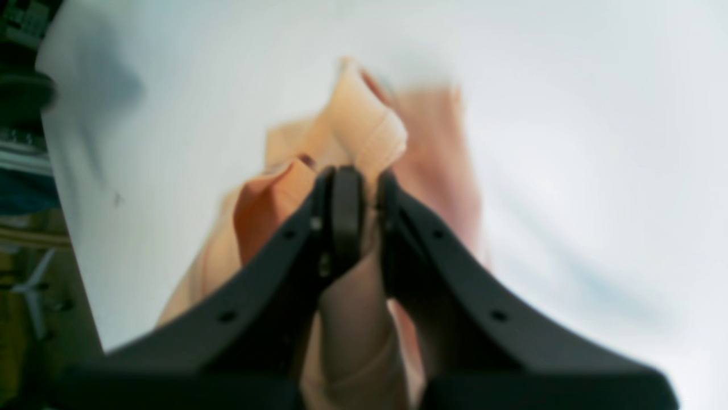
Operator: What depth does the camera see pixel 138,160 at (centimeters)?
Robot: Approximately 30.7 centimeters
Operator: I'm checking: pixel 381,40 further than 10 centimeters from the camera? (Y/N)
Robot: Y
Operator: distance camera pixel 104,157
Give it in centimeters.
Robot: Approximately 33.8 centimeters
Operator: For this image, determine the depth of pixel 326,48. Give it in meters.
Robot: Approximately 0.220 meters
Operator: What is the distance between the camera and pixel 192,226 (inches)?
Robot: Approximately 10.4 inches
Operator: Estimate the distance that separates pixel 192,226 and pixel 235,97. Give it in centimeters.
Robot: Approximately 11.4 centimeters
